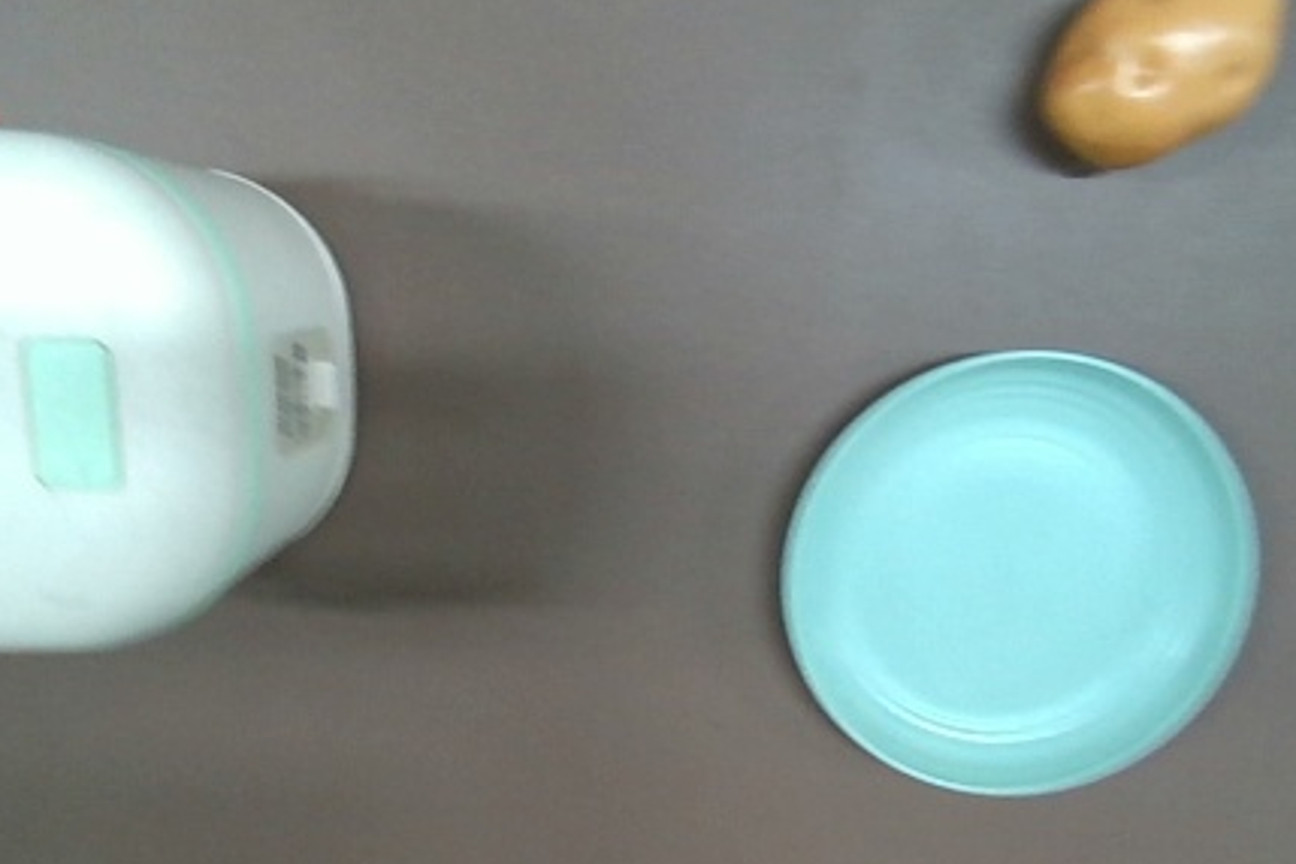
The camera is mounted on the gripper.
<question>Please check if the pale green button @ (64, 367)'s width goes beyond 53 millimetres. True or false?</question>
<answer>false</answer>
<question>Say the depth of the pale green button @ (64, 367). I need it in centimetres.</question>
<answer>~34.0 centimetres</answer>
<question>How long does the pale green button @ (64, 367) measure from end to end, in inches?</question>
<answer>~1.8 inches</answer>
